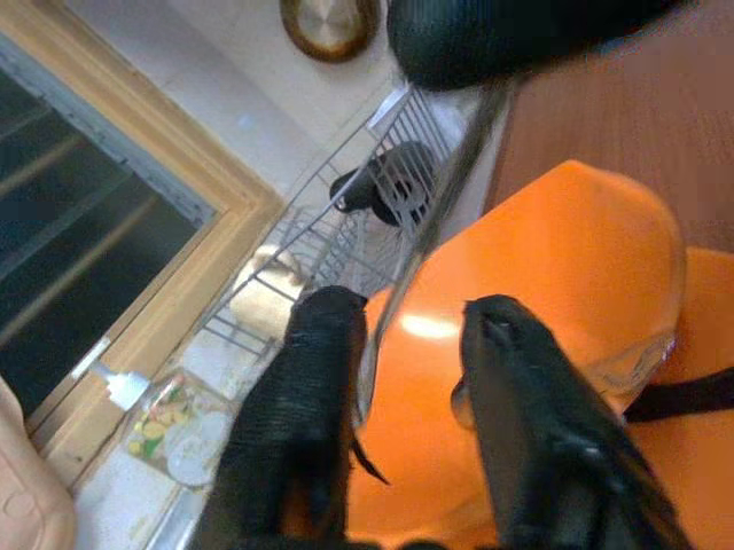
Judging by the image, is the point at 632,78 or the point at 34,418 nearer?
the point at 632,78

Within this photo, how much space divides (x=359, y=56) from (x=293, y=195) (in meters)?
0.236

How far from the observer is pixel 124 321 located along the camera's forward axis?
0.566 m

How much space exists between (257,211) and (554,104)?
43.2 centimetres

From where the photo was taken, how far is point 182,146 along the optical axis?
0.672 meters

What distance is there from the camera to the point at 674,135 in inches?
11.51

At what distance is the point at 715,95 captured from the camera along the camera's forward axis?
0.288 meters

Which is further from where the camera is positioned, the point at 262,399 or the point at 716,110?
the point at 716,110

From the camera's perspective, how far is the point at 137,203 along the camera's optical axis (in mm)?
655

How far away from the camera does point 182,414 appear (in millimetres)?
379

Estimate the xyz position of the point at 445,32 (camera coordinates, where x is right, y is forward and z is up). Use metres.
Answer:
(0.010, 0.062, 0.033)

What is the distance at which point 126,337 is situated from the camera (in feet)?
1.781

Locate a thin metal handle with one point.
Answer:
(442, 206)

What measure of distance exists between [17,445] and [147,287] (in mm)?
241

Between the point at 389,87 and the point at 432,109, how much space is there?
231mm

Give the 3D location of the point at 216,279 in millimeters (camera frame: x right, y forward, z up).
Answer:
(-202, 606, -4)

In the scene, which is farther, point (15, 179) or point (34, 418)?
point (15, 179)

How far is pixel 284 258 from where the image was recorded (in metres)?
0.496
